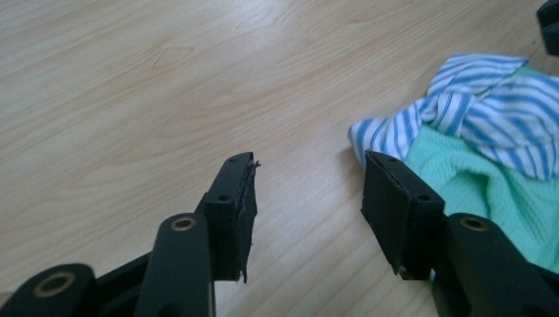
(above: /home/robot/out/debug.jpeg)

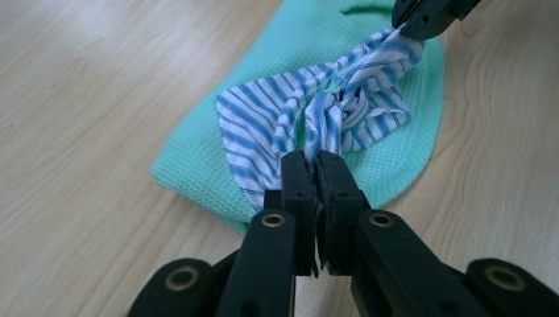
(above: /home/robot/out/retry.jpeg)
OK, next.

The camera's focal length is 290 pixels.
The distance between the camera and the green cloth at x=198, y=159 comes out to 0.145 m.
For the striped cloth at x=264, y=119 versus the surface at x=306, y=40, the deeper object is the surface at x=306, y=40.
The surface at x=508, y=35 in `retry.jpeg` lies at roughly 0.181 m from the camera.
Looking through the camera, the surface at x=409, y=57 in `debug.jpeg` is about 0.208 m away.
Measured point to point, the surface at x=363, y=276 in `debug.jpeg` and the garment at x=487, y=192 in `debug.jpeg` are 0.082 m apart.
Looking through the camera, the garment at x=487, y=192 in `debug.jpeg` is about 0.153 m away.
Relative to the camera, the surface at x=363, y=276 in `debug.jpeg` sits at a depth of 0.142 m.
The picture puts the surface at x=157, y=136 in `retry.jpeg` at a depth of 0.189 m.
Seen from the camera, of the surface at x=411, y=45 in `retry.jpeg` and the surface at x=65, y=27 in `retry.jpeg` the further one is the surface at x=65, y=27 in `retry.jpeg`.
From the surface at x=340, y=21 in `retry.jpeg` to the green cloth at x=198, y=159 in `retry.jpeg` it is 0.131 m.
